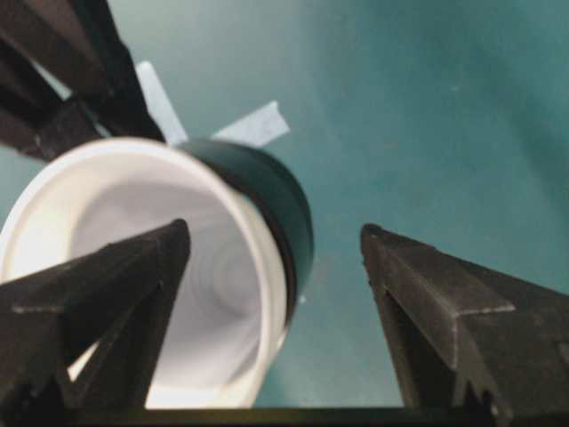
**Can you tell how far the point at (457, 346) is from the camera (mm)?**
87

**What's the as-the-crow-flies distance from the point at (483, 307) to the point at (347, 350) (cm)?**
23.4

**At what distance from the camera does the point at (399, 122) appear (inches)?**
11.9

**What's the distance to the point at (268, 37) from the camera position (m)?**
0.311

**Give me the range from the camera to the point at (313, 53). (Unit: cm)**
30.8

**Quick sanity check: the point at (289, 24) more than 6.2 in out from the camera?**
Yes

